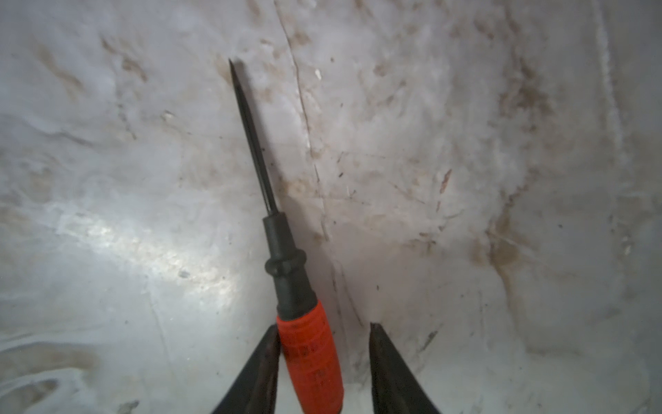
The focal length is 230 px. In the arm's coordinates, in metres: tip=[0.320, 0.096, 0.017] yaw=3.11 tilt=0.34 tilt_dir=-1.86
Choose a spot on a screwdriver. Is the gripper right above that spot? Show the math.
Screwdriver: at (304, 329)
Spot straight below the gripper: (324, 337)
Gap right in the image ~ -0.008 m
Gap up in the image ~ 0.012 m
Image right, in the arm's axes = (cos(yaw), sin(yaw)) = (cos(3.11), sin(3.11)) = (-1.000, 0.032)
Image up, in the arm's axes = (-sin(yaw), cos(yaw)) = (-0.032, -1.000)
Move = gap right * image right + gap up * image up = -0.008 * (-1.000, 0.032) + 0.012 * (-0.032, -1.000) = (0.008, -0.012) m
New position = tip + move = (0.320, 0.096) + (0.008, -0.012) = (0.328, 0.084) m
Length of the move = sqrt(0.008**2 + (-0.012)**2) = 0.014 m
Lined up (within 0.02 m)? 0.014 < 0.02, so yes
